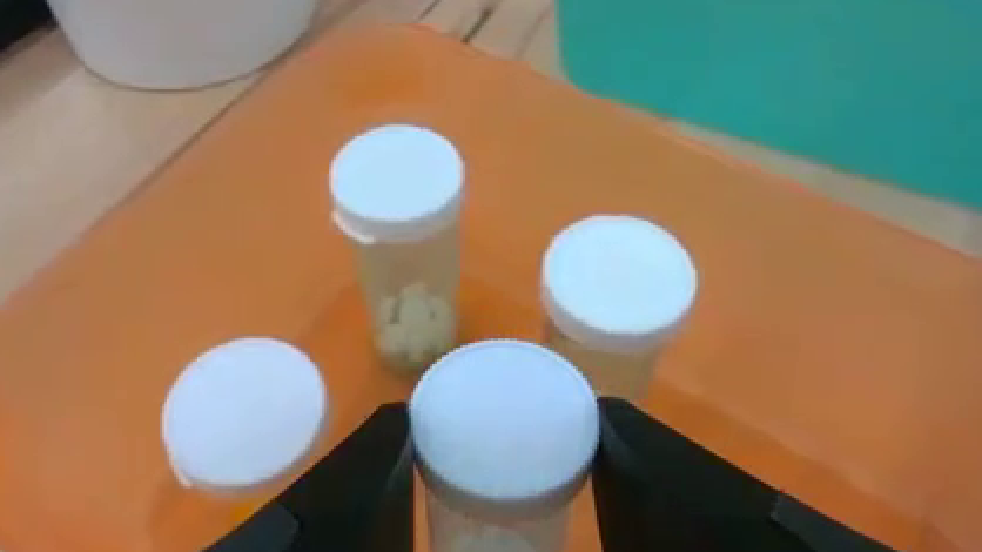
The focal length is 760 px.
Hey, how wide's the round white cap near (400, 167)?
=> Around 2.5 centimetres.
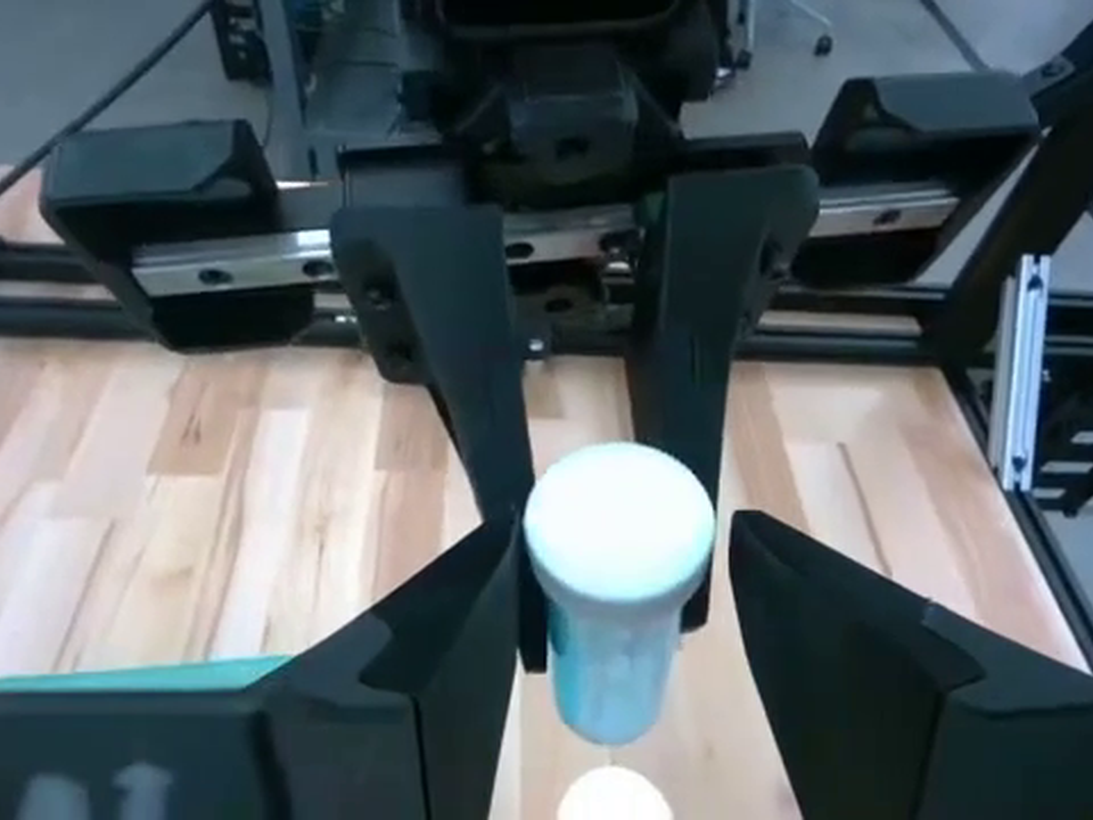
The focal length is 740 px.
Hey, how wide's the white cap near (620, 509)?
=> Around 2.6 centimetres.
